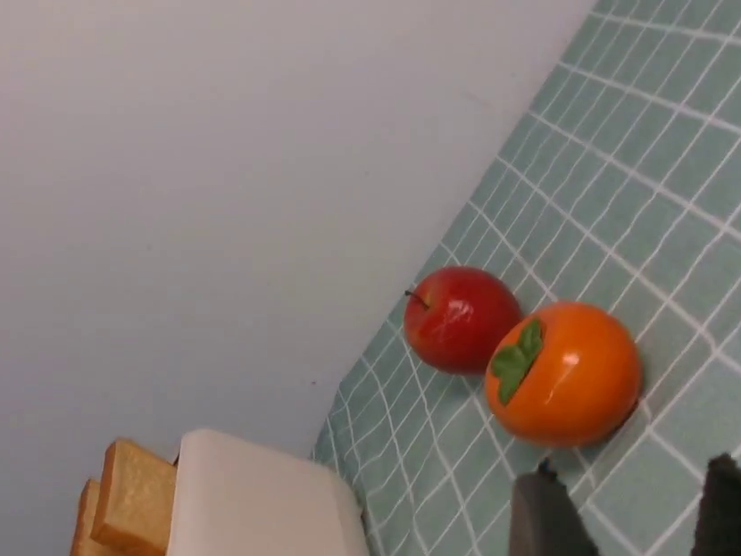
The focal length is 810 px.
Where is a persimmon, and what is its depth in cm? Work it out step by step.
Position in the image: (563, 376)
Opposite edges: (499, 421), (629, 334)
Size in pixels = √((629 - 499)² + (421 - 334)²) = 156 px
Physical size ≈ 8.1 cm
Depth = focal length × physical size / size in pixels = 810 × 8.1 / 156 = 42.1 cm
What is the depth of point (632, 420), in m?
0.427
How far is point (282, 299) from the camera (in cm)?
83.8
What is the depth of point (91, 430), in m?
0.891
